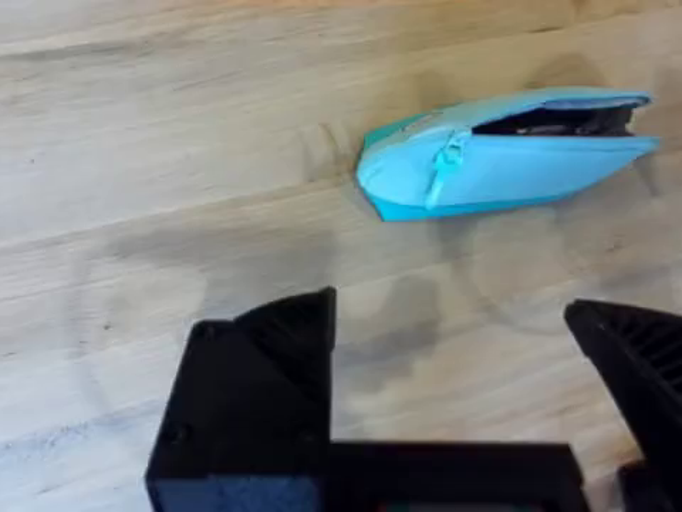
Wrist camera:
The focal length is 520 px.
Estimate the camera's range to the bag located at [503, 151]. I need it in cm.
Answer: roughly 35.8 cm
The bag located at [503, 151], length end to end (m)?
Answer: roughly 0.219 m
